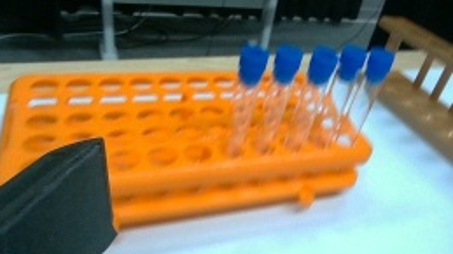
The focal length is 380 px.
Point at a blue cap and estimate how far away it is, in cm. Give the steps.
Pixel: (254, 56)
Edges: (251, 85), (255, 46)
Span in the image = √((255 - 251)² + (85 - 46)²) = 39 px
Physical span ≈ 2.1 cm
Distance = focal length × physical span / span in the image = 380 × 2.1 / 39 = 20.5 cm
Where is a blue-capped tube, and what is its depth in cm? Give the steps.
Pixel: (313, 91)
Edges: (297, 95), (324, 102)
Span in the image = √((324 - 297)² + (102 - 95)²) = 28 px
Physical span ≈ 1.8 cm
Distance = focal length × physical span / span in the image = 380 × 1.8 / 28 = 24.4 cm
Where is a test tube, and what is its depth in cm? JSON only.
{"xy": [287, 60], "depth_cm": 21.8}
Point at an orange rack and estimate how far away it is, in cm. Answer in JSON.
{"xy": [158, 116], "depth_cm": 27.1}
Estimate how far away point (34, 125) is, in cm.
23.8
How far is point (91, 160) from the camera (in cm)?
7.7
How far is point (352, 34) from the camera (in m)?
2.56
